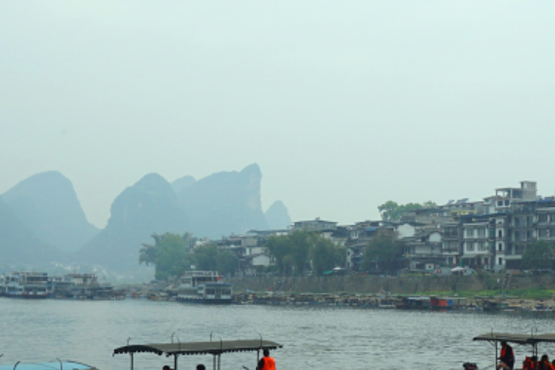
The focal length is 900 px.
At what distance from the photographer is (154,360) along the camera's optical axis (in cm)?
5905

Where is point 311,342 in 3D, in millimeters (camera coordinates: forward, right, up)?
(70461, 2729, -12454)

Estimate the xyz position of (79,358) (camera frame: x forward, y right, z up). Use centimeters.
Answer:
(5885, -1273, -1130)

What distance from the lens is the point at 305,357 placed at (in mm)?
58378

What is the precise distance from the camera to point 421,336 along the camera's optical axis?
74.6 meters

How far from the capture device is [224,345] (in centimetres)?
3173

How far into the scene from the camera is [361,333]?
79.5 metres

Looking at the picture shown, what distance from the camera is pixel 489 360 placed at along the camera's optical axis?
182 feet

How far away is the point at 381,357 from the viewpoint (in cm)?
5807

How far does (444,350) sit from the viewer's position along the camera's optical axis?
206 ft

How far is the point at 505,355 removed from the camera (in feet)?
125
